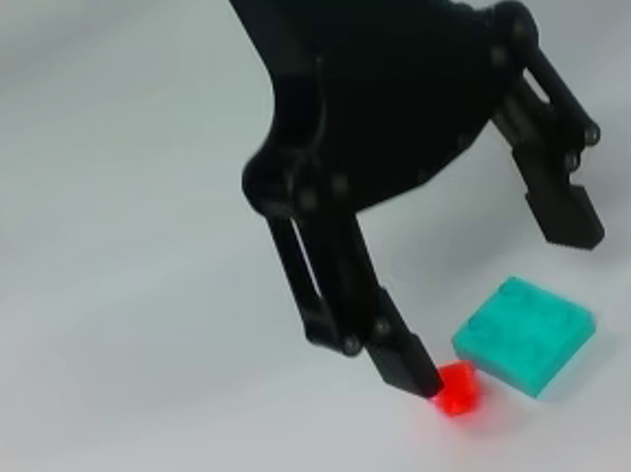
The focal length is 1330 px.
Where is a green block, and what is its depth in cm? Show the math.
Pixel: (528, 332)
Opposite edges: (488, 301), (562, 367)
Span in the image = √((562 - 488)² + (367 - 301)²) = 99 px
Real span ≈ 3.1 cm
Depth = focal length · real span / span in the image = 1330 · 3.1 / 99 = 41.6 cm
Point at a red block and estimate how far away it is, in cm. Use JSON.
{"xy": [458, 398], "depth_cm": 40.2}
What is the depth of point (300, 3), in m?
0.33
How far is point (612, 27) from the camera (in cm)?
51.8
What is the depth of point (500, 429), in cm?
39.8
